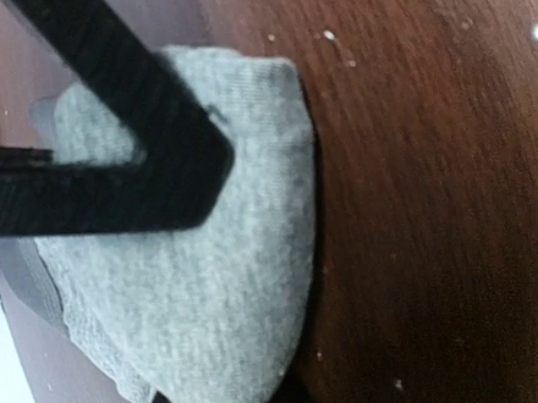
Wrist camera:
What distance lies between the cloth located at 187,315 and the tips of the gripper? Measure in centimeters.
3.7
